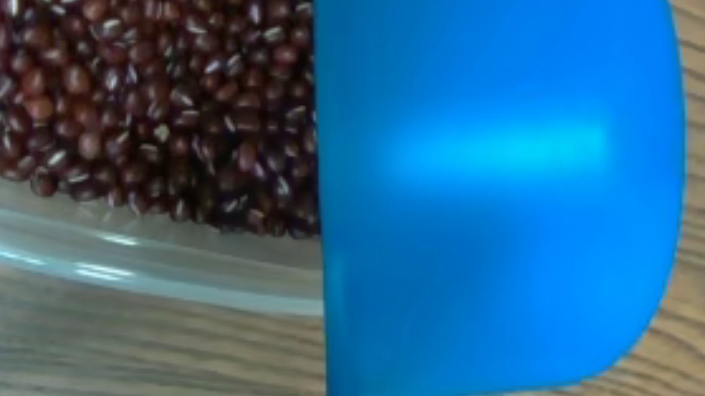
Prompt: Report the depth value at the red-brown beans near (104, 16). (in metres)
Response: 0.200 m

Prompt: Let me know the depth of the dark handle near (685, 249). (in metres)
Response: dark handle not visible

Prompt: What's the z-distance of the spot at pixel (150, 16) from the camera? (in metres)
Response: 0.206 m

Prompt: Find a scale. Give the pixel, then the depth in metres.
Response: not found

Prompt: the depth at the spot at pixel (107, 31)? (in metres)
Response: 0.201 m

